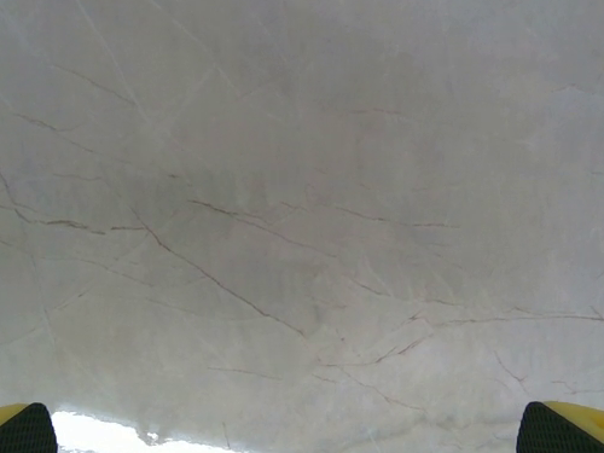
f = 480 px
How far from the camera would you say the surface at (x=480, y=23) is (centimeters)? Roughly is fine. About 16 cm from the camera.
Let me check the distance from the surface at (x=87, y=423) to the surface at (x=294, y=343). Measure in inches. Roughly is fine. It comes to 3 in.
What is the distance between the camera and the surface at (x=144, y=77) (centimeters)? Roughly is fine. Somewhere near 14 cm.
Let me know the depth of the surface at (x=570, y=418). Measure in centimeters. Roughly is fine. It's about 8 cm away.
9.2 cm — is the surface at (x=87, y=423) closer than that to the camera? no
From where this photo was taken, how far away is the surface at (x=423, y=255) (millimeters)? Roughly 161 mm.
